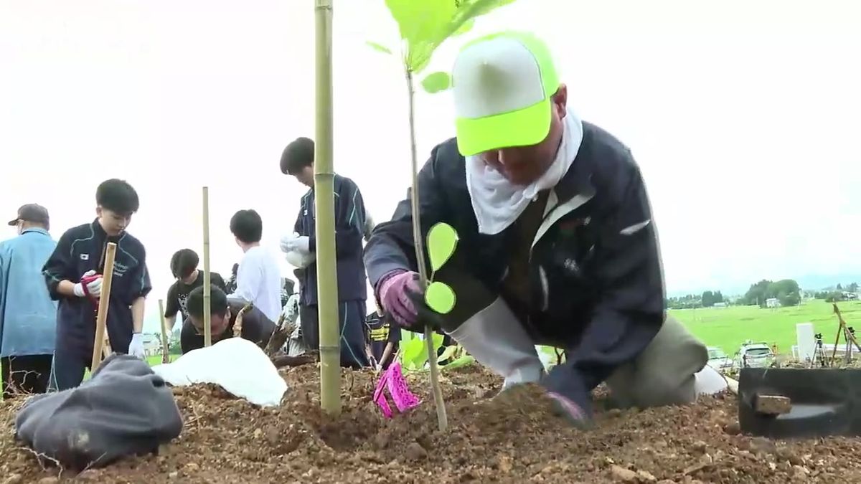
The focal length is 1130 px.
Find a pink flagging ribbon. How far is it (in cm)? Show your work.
Pixel: (394, 392)
Endpoints: (389, 366), (400, 412)
Size in pixels = sqrt((400 - 389)**2 + (412 - 366)**2) = 47 px
Physical size ~ 9.4 cm
Depth = focal length * physical size / size in pixels = 1130 * 9.4 / 47 = 226.0 cm
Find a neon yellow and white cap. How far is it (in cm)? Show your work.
Pixel: (503, 92)
Endpoints: (483, 150), (521, 33)
Size in pixels = sqrt((521 - 483)**2 + (150 - 33)**2) = 123 px
Physical size ~ 21.6 cm
Depth = focal length * physical size / size in pixels = 1130 * 21.6 / 123 = 198.4 cm
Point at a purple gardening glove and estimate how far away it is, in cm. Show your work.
Pixel: (400, 296)
Endpoints: (394, 270), (405, 328)
Size in pixels = sqrt((405 - 394)**2 + (328 - 270)**2) = 59 px
Physical size ~ 10.8 cm
Depth = focal length * physical size / size in pixels = 1130 * 10.8 / 59 = 206.8 cm
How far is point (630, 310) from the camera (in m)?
2.276
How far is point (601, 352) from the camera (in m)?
2.252
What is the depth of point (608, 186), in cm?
227.2
